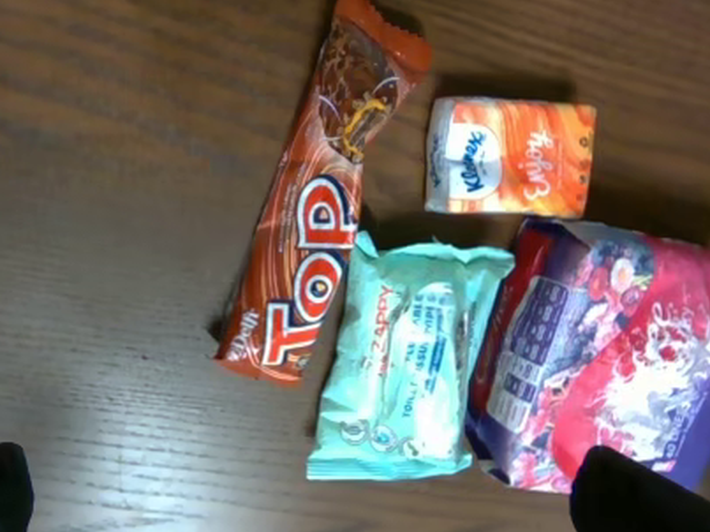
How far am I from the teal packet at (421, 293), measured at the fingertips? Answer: 17.5 cm
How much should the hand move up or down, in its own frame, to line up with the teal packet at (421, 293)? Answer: down: 4.8 cm
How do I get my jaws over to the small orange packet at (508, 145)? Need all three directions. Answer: right: 9.3 cm; up: 1.4 cm; forward: 18.0 cm
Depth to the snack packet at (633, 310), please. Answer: 25.1 cm
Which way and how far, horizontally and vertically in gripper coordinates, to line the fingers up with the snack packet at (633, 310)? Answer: right: 14.9 cm; down: 5.2 cm
